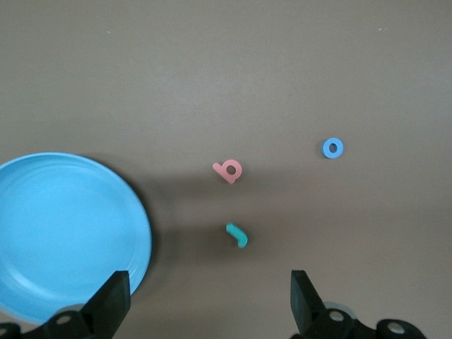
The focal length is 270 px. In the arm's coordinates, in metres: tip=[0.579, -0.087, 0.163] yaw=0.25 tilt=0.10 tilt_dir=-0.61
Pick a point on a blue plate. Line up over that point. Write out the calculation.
Blue plate: at (74, 222)
Where the gripper would land: (210, 201)
Offset right in the picture ≈ -0.158 m
Offset up in the picture ≈ -0.018 m
Picture right, in the arm's axes = (cos(yaw), sin(yaw)) = (cos(0.25), sin(0.25)) = (0.969, 0.247)
Picture up, in the arm's axes = (-sin(yaw), cos(yaw)) = (-0.247, 0.969)
Move = offset right × picture right + offset up × picture up = -0.158 × (0.969, 0.247) + (-0.018) × (-0.247, 0.969) = (-0.149, -0.056) m
Goal = tip + move = (0.579, -0.087) + (-0.149, -0.056) = (0.430, -0.143) m
Distance to move = √((-0.149)² + (-0.056)²) = 0.159 m
Already lined up (within 0.02 m)? 0.159 ≥ 0.02, so no
